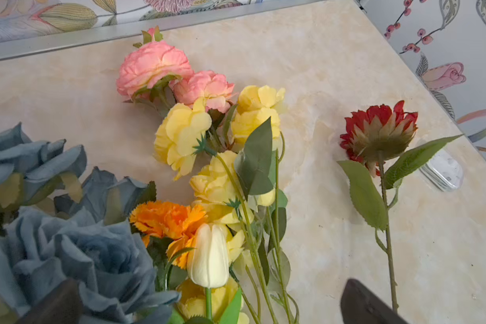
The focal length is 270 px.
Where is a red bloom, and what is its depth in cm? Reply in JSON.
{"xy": [380, 129], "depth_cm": 32.4}
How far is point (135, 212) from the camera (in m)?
0.197
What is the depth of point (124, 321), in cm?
10.3
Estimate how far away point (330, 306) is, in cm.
27.7
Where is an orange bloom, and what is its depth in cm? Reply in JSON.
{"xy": [161, 219], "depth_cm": 19.2}
